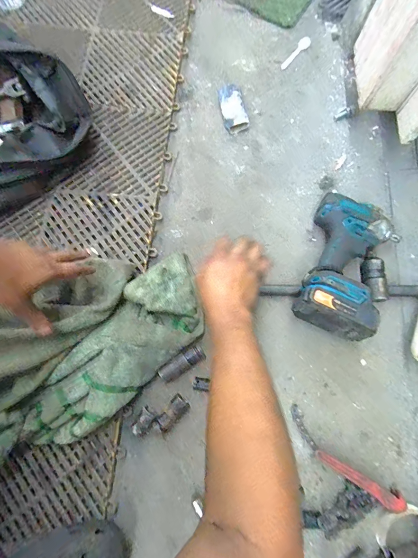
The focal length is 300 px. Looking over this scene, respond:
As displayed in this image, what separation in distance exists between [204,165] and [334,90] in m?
0.329

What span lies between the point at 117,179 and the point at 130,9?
42.0cm

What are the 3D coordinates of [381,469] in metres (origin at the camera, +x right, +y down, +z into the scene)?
(0.266, 0.295, 0.467)

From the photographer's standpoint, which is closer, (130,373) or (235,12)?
(130,373)

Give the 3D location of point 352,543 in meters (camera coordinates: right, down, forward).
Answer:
(0.212, 0.389, 0.446)

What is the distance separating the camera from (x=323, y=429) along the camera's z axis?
1.589ft

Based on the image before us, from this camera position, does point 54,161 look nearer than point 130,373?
No

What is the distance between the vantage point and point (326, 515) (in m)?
0.436

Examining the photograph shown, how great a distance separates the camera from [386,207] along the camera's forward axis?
574mm

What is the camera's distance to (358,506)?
1.446ft

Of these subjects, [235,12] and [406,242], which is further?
[235,12]

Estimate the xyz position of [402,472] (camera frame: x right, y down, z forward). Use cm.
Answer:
(29.9, 29.9, 46.6)

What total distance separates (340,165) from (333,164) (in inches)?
0.62

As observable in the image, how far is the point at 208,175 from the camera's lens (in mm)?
602

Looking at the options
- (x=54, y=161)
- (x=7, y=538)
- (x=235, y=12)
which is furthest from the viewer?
(x=235, y=12)

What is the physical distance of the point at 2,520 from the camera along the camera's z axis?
438mm

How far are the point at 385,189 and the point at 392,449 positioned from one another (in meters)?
0.458

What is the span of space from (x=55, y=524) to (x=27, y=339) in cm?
26.6

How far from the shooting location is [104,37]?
66.9 cm

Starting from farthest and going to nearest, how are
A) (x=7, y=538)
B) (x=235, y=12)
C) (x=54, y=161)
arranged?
(x=235, y=12) → (x=54, y=161) → (x=7, y=538)

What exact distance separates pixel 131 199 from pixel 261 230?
25.3cm

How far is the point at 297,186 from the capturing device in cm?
59.4

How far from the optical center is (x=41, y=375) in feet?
1.435
